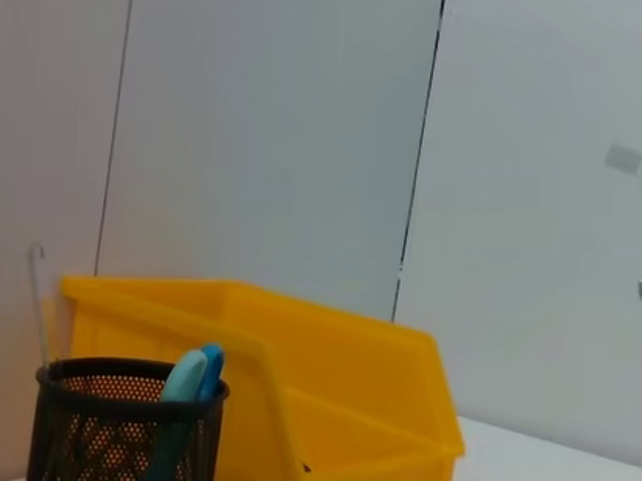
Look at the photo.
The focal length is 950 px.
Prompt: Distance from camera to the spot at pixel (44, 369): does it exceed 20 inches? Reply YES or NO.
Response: NO

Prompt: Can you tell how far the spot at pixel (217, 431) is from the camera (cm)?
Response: 41.4 centimetres

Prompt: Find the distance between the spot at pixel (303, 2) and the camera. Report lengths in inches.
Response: 29.0 inches

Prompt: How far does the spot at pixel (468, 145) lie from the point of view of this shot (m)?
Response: 0.907 metres

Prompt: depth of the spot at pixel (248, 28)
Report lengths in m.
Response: 0.689 metres

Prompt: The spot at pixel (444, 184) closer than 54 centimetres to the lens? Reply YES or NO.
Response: NO

